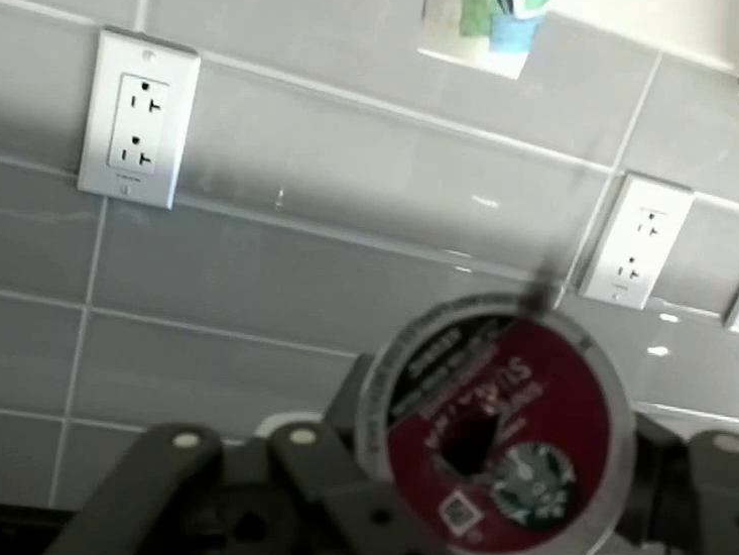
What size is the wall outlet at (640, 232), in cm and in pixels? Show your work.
Actual size ≈ 11.3 cm
Edge pixels: (613, 303), (661, 182)
Size in pixels = sqrt((661 - 613)^2 + (303 - 182)^2) = 130 px
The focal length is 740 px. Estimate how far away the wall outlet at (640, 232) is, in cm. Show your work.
Depth = focal length * actual size / size in pixels = 740 * 11.3 / 130 = 64.3 cm
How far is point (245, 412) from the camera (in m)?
0.65
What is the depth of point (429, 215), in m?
0.61
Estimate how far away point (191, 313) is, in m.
0.60
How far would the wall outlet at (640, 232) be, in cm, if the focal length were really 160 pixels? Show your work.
Depth = focal length * actual size / size in pixels = 160 * 11.3 / 130 = 13.9 cm
